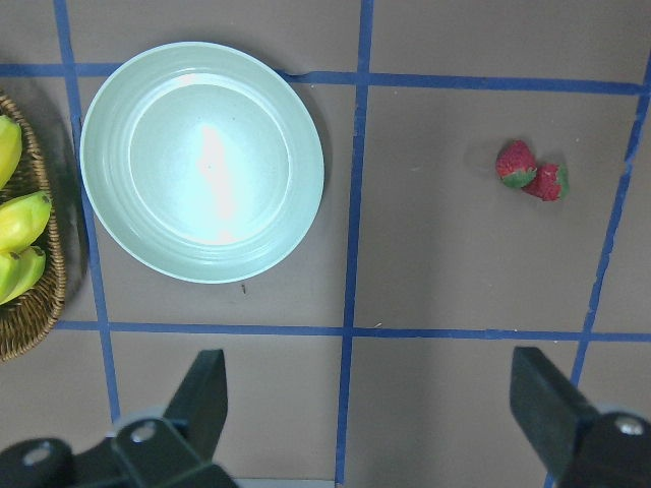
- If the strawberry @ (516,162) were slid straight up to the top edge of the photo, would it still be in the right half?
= yes
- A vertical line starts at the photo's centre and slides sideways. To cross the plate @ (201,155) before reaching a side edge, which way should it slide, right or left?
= left
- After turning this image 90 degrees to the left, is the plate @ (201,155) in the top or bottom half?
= bottom
